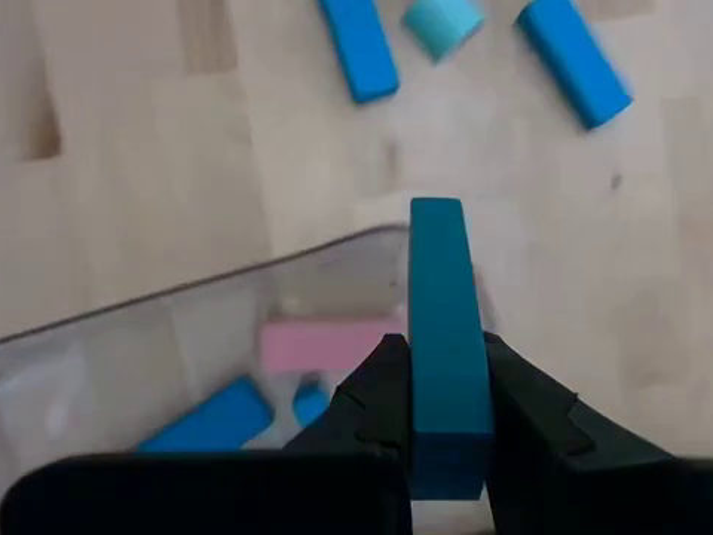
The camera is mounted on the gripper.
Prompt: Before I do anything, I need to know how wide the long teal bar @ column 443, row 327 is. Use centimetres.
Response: 1.4 centimetres or so.

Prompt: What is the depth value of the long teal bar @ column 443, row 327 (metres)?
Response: Close to 0.094 metres.

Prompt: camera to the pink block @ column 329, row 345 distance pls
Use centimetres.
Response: The camera is 25.0 centimetres from the pink block @ column 329, row 345.

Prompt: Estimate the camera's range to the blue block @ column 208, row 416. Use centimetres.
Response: Approximately 24.7 centimetres.

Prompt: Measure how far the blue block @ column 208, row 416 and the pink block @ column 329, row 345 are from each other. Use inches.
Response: approx 2.8 inches

